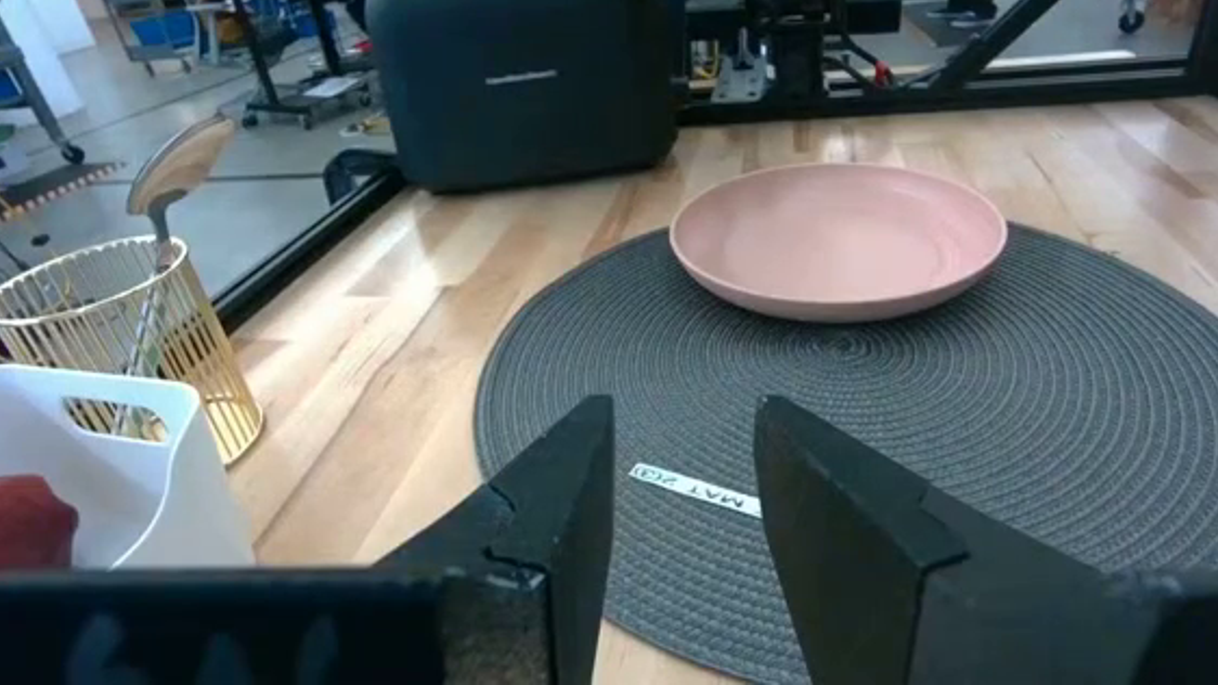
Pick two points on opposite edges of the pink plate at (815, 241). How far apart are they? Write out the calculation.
Physical size: about 18.6 cm
Edges: (672, 243), (1004, 243)
Size in the image = 1004 - 672 = 332 px
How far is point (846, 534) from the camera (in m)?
0.072
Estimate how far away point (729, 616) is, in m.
0.238
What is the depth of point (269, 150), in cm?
382.2
